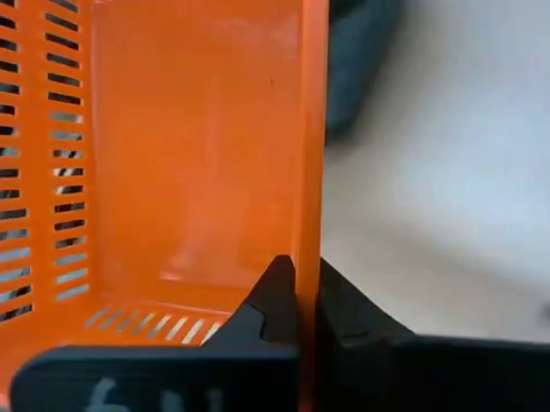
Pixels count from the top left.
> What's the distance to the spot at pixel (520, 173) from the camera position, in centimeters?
32.1 centimeters.
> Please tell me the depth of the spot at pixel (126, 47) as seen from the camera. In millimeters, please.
182 millimeters.
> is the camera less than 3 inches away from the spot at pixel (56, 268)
No.
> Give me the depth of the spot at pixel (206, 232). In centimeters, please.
18.4 centimeters.
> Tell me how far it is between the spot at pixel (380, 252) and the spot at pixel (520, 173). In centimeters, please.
13.2 centimeters.
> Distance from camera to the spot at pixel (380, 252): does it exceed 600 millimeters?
No.
